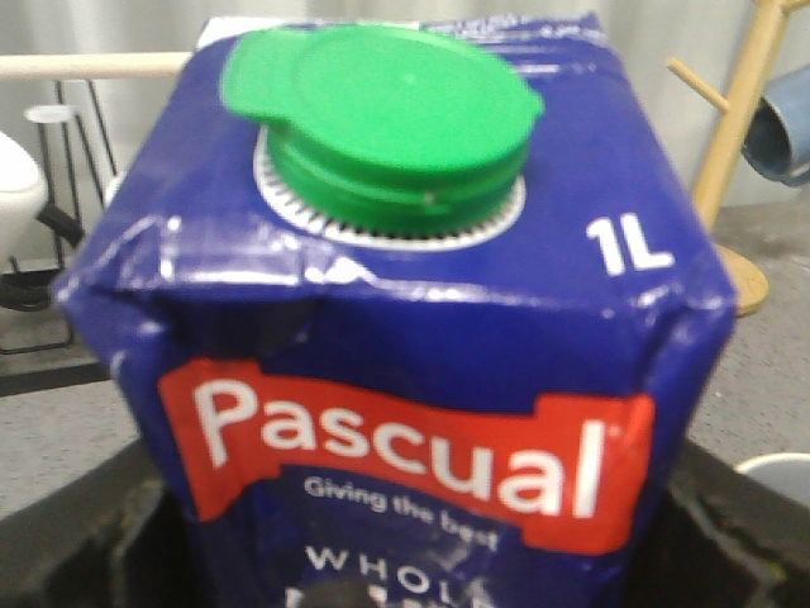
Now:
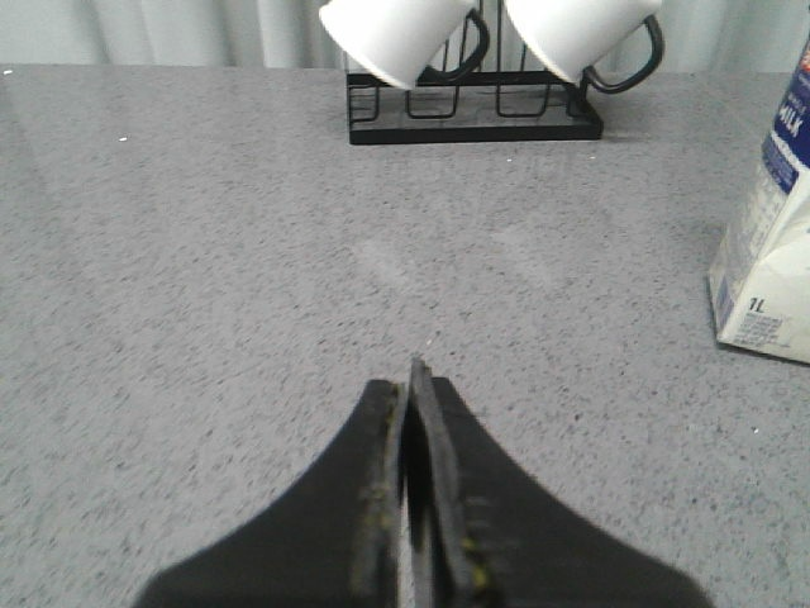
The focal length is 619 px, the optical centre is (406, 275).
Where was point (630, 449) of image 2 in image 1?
out of view
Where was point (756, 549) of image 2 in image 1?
out of view
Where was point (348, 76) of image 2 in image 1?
out of view
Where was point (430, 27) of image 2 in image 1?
out of view
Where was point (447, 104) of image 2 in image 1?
hidden
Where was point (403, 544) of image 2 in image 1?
out of view
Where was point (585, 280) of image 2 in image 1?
out of view
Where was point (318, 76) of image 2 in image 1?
out of view
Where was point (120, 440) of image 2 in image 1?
out of view
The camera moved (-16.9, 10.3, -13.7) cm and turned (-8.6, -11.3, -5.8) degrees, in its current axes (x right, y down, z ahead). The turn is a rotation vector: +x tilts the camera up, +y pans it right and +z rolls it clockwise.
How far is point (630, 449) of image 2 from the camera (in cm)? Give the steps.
In image 1: out of view, so can't triangulate
Estimated depth ~ 29.8 cm
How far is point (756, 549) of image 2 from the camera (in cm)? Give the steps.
In image 1: out of view, so can't triangulate
Estimated depth ~ 26.0 cm
